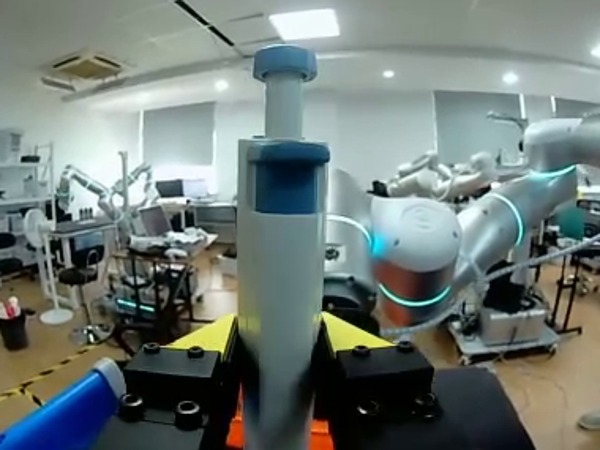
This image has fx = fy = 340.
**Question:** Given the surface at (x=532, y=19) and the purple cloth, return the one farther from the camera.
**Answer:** can't see any purple cloth

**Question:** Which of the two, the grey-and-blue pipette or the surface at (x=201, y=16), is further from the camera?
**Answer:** the surface at (x=201, y=16)

